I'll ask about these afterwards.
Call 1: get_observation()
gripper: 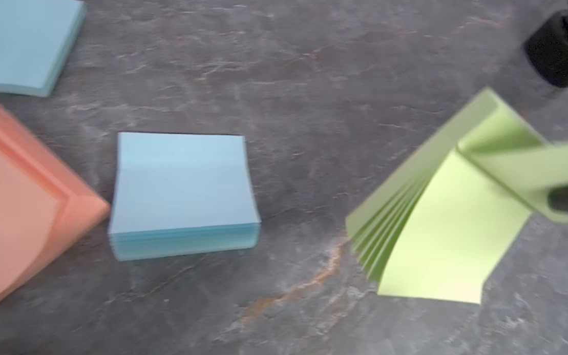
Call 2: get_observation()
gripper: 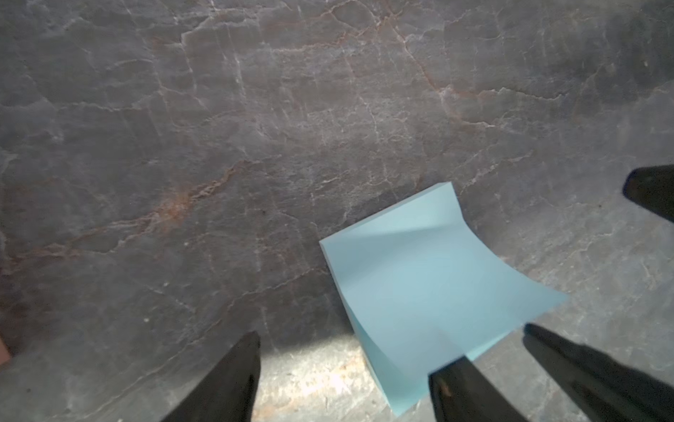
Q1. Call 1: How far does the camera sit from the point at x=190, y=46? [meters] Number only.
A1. 0.296

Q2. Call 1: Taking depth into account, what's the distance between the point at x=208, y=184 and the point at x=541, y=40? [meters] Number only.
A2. 0.472

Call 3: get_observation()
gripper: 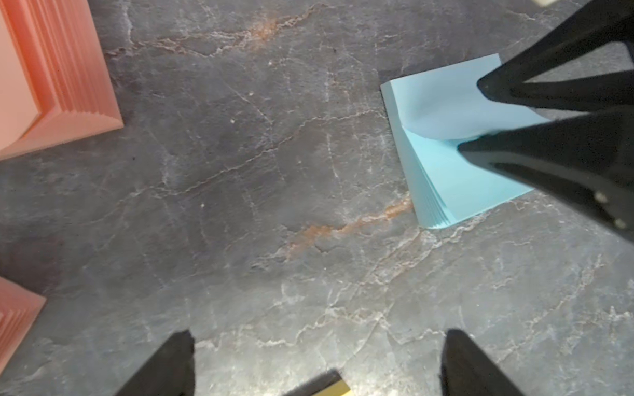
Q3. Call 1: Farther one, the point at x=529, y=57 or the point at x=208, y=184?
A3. point at x=529, y=57

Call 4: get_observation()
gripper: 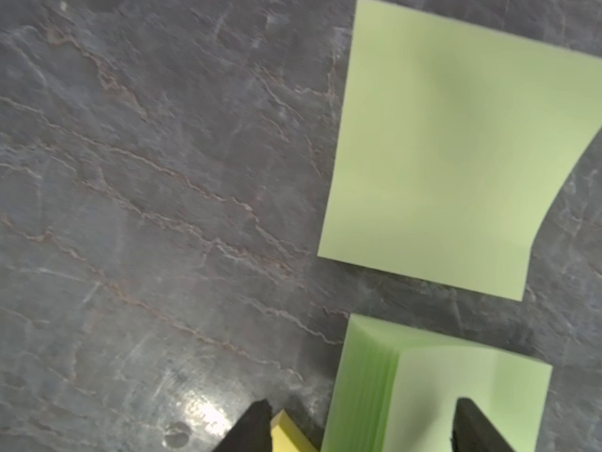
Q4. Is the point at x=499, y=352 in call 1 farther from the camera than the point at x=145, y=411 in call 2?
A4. yes

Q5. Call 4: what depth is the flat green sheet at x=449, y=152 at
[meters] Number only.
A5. 0.101

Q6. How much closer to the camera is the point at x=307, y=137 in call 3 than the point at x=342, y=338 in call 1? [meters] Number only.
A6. 0.047

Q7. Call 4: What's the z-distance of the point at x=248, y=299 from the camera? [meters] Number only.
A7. 0.121

